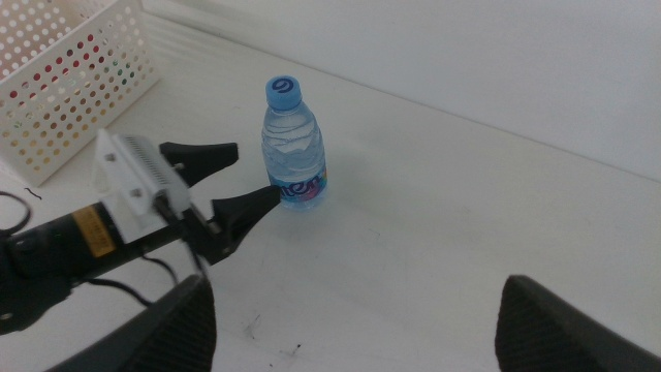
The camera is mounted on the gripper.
| bottle (x, y) | (294,155) |
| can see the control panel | No. |
